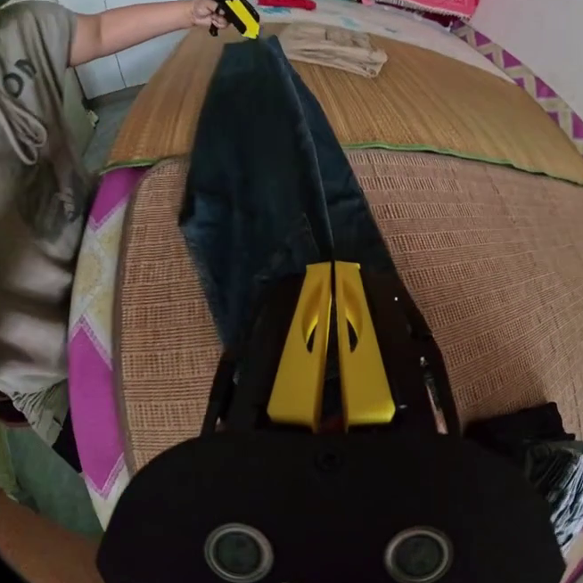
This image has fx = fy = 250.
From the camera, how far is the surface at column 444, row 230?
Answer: About 19.4 inches
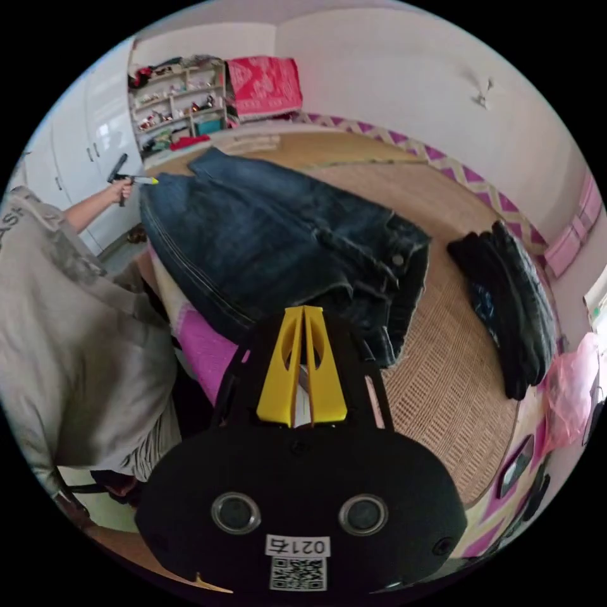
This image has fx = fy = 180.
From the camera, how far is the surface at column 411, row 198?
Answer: About 25.2 inches
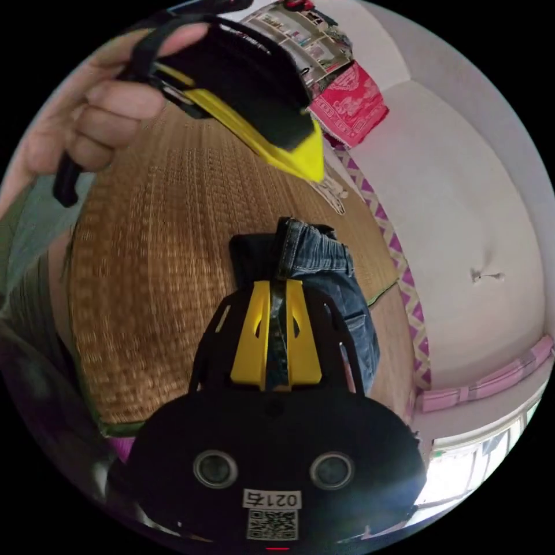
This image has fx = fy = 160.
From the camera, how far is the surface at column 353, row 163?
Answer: About 84.3 inches
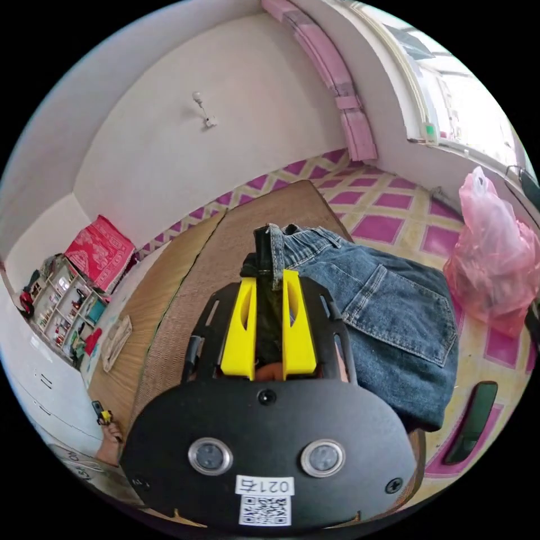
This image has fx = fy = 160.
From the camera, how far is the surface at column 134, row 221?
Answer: About 86.3 inches
